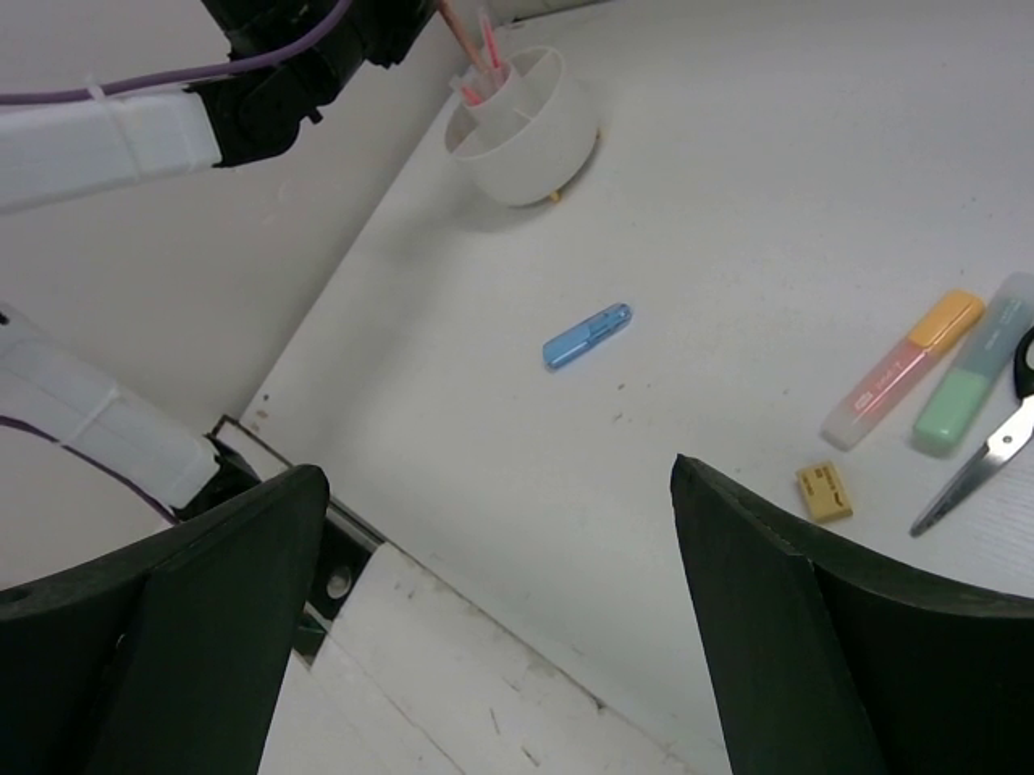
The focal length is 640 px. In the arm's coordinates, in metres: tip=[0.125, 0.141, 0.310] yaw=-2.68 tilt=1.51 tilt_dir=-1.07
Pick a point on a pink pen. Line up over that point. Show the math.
Pink pen: pixel (934, 335)
Where the gripper would land: (810, 686)
Gap right in the image ≈ 0.125 m
Gap up in the image ≈ 0.178 m
Image right, in the arm's axes = (cos(yaw), sin(yaw)) = (cos(-2.68), sin(-2.68)) = (-0.895, -0.445)
Image up, in the arm's axes = (-sin(yaw), cos(yaw)) = (0.445, -0.895)
Move = gap right × image right + gap up × image up = 0.125 × (-0.895, -0.445) + 0.178 × (0.445, -0.895) = (-0.033, -0.215) m
Target = tip + move = (0.125, 0.141) + (-0.033, -0.215) = (0.092, -0.074) m
Distance to move = √((-0.033)² + (-0.215)²) = 0.218 m
Lined up to begin with (within 0.02 m)? 0.218 ≥ 0.02, so no
